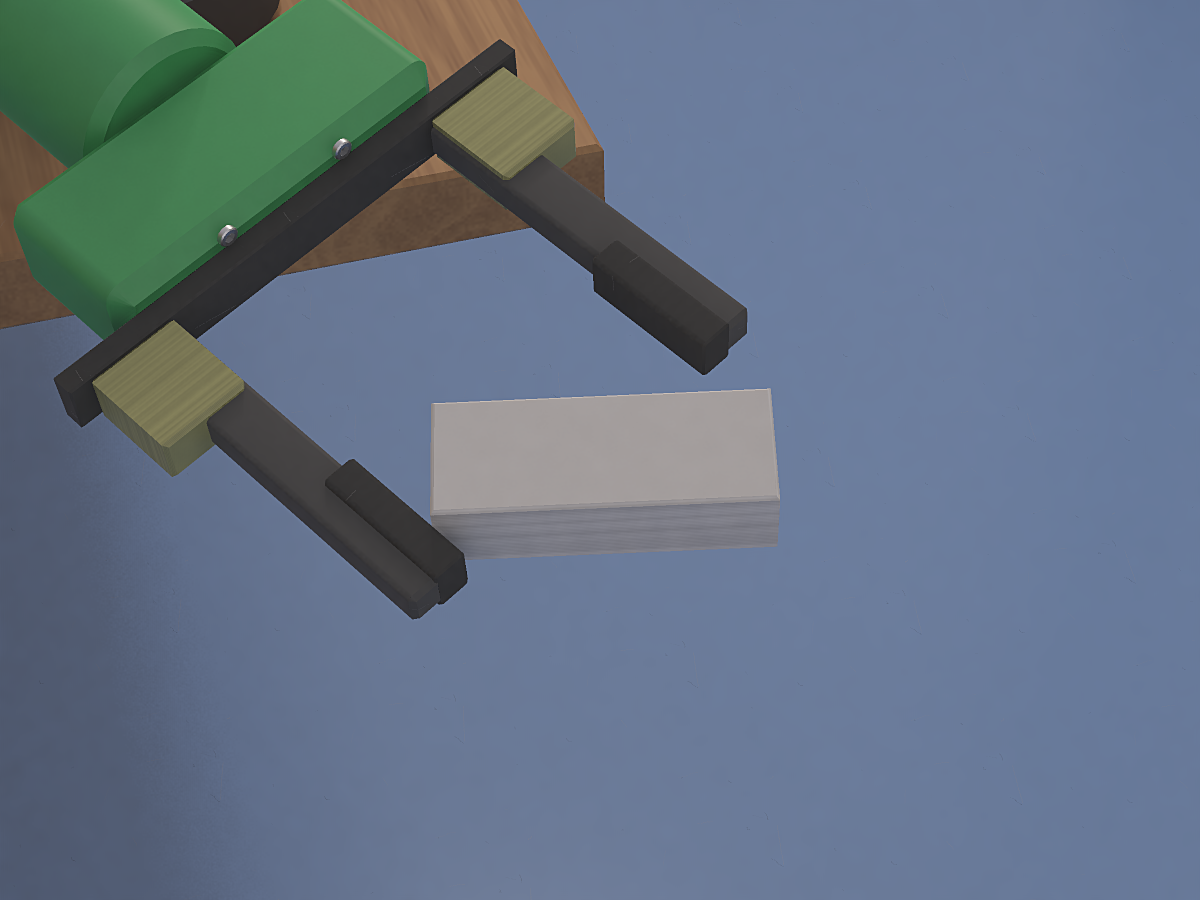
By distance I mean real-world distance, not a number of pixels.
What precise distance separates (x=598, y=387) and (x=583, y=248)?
138.0 cm

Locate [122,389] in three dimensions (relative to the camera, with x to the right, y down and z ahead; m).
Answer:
(-0.102, -0.013, 0.509)

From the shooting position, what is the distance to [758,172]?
2.141 meters

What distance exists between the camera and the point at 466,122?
0.547 metres

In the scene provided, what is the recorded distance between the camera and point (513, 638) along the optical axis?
1.692 metres

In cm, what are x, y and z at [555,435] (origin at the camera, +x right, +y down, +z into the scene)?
(-0.9, -0.3, 49.4)

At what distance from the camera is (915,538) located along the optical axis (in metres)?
1.766

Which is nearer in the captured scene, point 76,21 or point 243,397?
point 243,397

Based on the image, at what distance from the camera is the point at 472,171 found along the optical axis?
54.6cm

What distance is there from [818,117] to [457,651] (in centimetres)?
75.6

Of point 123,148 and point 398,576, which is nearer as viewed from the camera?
point 398,576

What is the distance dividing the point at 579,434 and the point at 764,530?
0.142ft

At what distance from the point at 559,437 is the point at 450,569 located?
0.119 ft

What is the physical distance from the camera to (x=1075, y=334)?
6.402ft

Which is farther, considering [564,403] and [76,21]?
[76,21]

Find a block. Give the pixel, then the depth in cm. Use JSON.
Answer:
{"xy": [605, 474], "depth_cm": 48.9}

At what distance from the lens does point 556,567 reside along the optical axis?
1748 millimetres

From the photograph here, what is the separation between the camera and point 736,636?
1.690m
